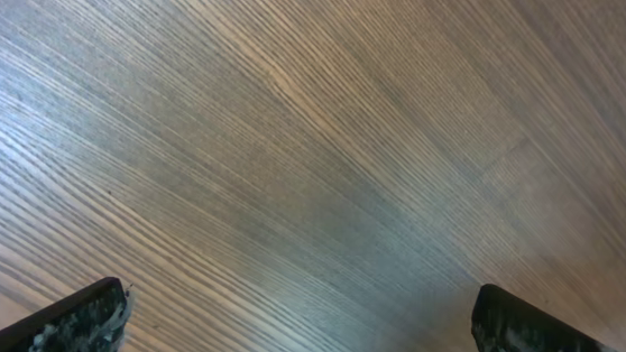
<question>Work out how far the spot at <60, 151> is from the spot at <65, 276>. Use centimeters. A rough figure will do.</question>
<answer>approximately 10 centimeters</answer>
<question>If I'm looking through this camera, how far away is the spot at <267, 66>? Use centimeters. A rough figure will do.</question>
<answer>approximately 22 centimeters</answer>
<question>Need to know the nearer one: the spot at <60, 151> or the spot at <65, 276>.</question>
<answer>the spot at <60, 151></answer>
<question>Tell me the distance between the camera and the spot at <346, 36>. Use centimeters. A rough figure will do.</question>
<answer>approximately 22 centimeters</answer>
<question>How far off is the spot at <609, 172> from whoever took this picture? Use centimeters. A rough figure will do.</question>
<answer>approximately 29 centimeters</answer>
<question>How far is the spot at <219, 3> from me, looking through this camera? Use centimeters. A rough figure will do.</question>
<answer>approximately 20 centimeters</answer>
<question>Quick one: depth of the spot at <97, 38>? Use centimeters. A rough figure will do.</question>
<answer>approximately 20 centimeters</answer>
